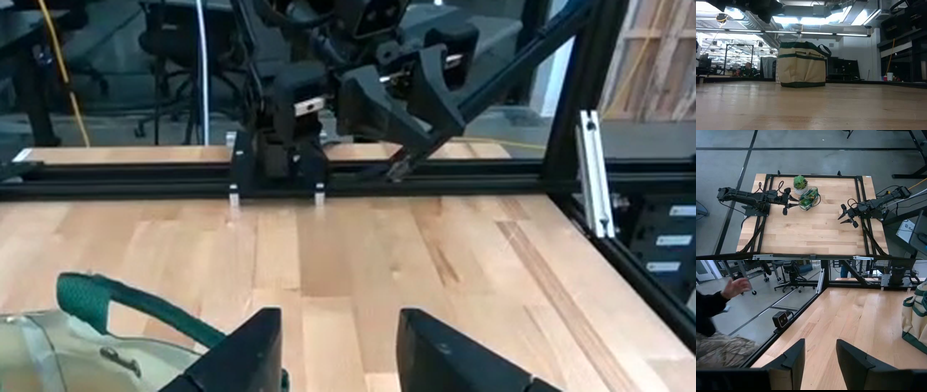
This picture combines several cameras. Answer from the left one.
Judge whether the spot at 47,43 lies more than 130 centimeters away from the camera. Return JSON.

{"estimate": true}

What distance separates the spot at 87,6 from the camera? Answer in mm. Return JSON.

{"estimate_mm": 3120}

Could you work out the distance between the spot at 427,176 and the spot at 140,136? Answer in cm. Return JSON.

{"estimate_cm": 260.3}

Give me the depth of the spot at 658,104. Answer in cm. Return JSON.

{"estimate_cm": 340.0}

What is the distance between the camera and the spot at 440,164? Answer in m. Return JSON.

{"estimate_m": 0.760}

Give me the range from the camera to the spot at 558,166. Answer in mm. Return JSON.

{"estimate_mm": 722}

